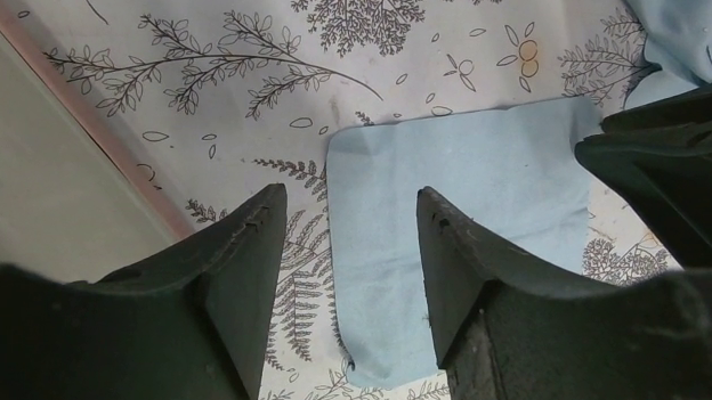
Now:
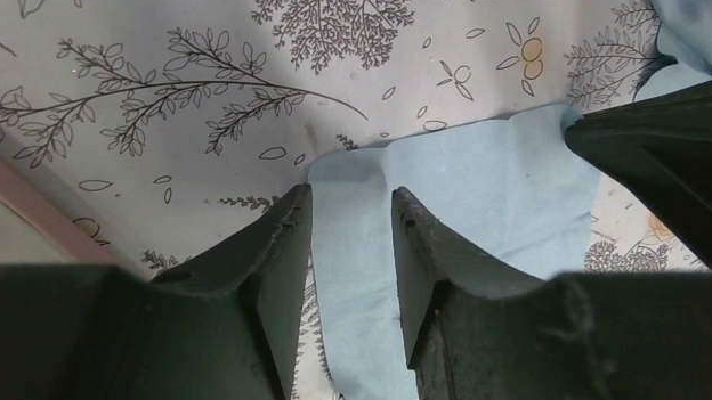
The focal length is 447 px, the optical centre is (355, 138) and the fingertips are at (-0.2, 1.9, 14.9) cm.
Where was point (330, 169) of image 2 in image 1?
[348, 142]
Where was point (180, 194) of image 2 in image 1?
[222, 151]
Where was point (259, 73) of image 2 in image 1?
[294, 52]
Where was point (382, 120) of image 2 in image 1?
[395, 102]
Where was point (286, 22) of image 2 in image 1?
[319, 11]
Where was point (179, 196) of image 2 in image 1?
[221, 153]
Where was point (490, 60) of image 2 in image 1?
[490, 57]
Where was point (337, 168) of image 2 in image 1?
[354, 141]
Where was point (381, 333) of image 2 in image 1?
[389, 303]
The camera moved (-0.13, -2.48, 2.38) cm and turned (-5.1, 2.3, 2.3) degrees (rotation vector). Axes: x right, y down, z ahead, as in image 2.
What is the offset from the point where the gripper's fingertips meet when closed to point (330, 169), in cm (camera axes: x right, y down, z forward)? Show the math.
In image 1: (348, 142)
Lens distortion: small
With the camera's turn undone = (348, 142) rotated by (5.1, -2.3, -2.3) degrees = (329, 103)
Disparity in y = 103 - 169 = -66 px
Pixels from centre = 103 - 138 = -35 px
Depth = (focal length * move down - pixels from centre * move ahead) / disparity = (447 * (-2.48) - (-35) * 2.38) / (-66) = (-1108.56 - (-83.3)) / (-66) = -1025.26 / (-66) = 15.5 cm
Right of the camera = (x - centre x) * depth / focal length = (330 - 355) * 15.5 / 447 = -0.9 cm
Down from the camera = (y - centre y) * depth / focal length = (169 - 138) * 15.5 / 447 = 1.1 cm
Offset = (right, down, depth) - fingertips = (-0.9, 1.1, 15.5) - (-0.2, 1.9, 14.9) = (-0.7, -0.8, 0.6) cm
Would closing now pinch that exact spot? maybe
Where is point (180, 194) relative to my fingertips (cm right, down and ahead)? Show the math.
In image 1: (222, 151)
Lens distortion: small
With the camera's turn undone = (222, 151) rotated by (5.1, -2.3, -2.3) degrees = (202, 117)
Disparity in y = 117 - 194 = -77 px
Pixels from centre = 117 - 138 = -21 px
Depth = (focal length * move down - pixels from centre * move ahead) / disparity = (447 * (-2.48) - (-21) * 2.38) / (-77) = (-1108.56 - (-49.98)) / (-77) = -1058.58 / (-77) = 13.7 cm
Right of the camera = (x - centre x) * depth / focal length = (180 - 355) * 13.7 / 447 = -5.4 cm
Down from the camera = (y - centre y) * depth / focal length = (194 - 138) * 13.7 / 447 = 1.7 cm
Offset = (right, down, depth) - fingertips = (-5.4, 1.7, 13.7) - (-0.2, 1.9, 14.9) = (-5.2, -0.2, -1.2) cm
Would closing now pinch that exact spot? no
